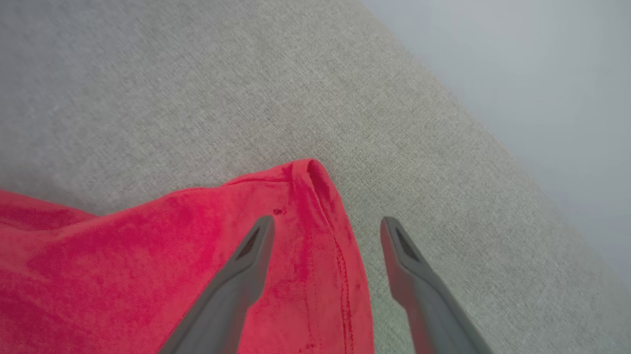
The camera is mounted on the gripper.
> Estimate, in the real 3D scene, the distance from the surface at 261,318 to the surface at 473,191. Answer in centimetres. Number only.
13.3
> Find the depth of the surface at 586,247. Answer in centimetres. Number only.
14.8
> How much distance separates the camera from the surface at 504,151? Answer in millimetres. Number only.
165
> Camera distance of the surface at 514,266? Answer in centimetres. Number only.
13.9
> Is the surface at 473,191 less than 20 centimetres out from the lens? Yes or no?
Yes.
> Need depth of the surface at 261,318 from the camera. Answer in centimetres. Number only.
11.7
